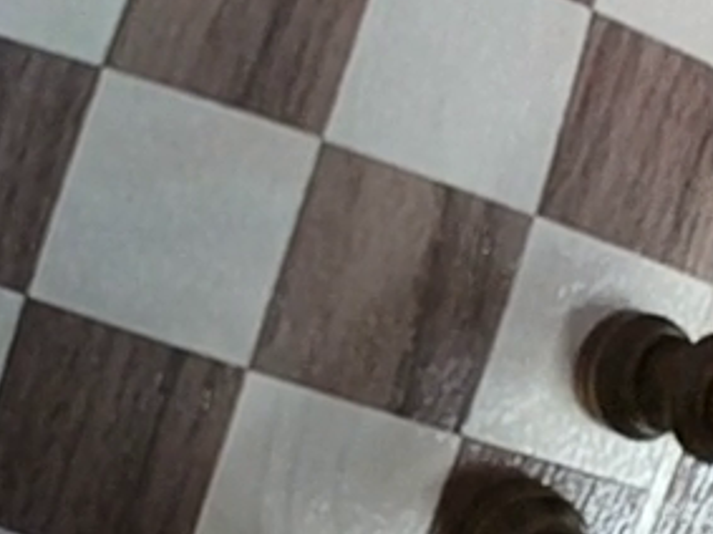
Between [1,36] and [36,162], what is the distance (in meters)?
0.018

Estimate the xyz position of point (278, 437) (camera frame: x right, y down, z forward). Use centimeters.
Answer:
(-1.0, 2.2, 10.6)

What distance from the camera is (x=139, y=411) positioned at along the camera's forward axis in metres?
0.103

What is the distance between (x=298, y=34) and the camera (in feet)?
0.348

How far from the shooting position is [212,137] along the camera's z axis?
0.104 m

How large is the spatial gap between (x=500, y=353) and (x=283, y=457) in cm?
3.1

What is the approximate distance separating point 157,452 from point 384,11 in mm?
64

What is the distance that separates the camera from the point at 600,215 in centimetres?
11.2

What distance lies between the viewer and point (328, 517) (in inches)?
4.22

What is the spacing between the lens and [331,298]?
10.7 centimetres

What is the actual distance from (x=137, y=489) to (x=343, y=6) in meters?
0.068

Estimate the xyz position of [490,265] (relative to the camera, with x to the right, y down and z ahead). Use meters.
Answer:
(0.017, 0.000, 0.110)

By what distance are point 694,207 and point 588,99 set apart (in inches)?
0.87

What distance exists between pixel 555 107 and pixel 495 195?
1.5cm

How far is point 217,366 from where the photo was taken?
0.105 metres

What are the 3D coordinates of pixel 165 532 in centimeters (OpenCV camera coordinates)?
(-2.4, 3.4, 10.4)

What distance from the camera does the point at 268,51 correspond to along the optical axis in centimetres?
10.5

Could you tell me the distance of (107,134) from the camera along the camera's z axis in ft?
0.336
